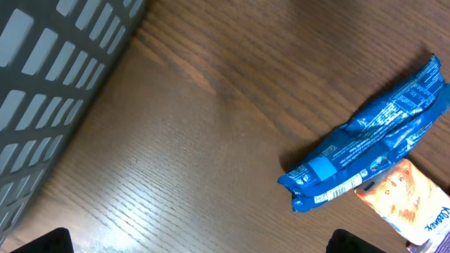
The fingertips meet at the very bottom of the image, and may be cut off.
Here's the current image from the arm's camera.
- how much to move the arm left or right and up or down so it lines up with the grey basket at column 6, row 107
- left by 10.2 centimetres, up by 2.9 centimetres
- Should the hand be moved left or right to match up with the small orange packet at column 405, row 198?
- right
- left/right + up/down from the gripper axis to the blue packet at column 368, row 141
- right by 16.5 centimetres, down by 3.4 centimetres
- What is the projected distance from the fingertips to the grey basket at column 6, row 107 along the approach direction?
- roughly 6.7 centimetres
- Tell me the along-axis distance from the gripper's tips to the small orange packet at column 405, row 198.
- roughly 13.5 centimetres
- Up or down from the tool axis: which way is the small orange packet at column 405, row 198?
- down
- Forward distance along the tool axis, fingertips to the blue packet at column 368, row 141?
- roughly 16.2 centimetres
